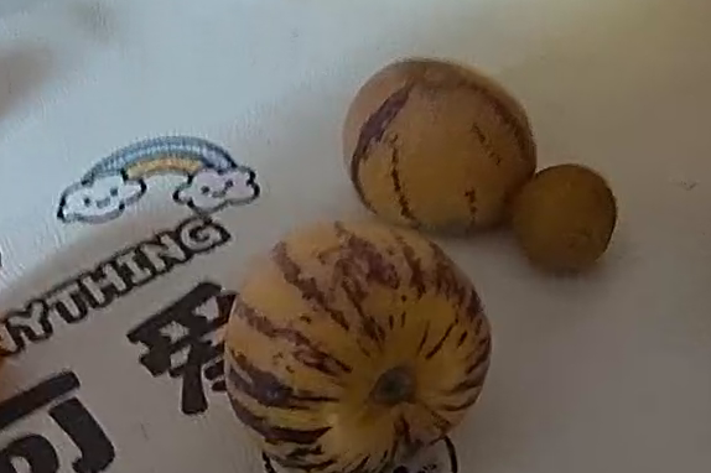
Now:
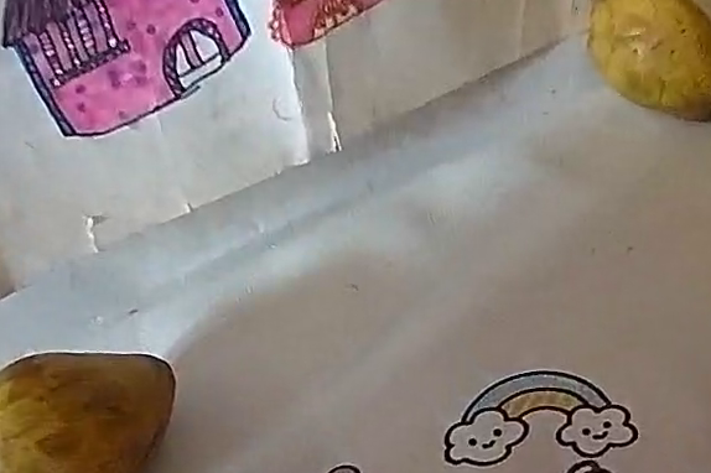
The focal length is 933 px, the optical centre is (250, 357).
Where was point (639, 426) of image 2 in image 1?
[263, 186]
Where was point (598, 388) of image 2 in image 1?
[227, 152]
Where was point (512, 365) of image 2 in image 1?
[144, 133]
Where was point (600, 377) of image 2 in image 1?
[231, 142]
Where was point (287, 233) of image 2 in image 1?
out of view
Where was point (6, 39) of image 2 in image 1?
out of view
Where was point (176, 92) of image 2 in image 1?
out of view
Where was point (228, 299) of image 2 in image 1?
out of view
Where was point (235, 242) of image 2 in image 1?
out of view
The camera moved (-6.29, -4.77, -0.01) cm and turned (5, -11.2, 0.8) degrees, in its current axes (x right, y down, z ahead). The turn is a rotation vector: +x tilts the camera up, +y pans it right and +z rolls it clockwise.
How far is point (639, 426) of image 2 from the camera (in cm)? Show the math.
Same point in image 1: (263, 186)
Lens distortion: too large to triangulate
Estimated depth ≈ 26.5 cm
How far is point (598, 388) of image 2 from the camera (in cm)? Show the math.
Same point in image 1: (227, 152)
Lens distortion: too large to triangulate
Estimated depth ≈ 27.9 cm
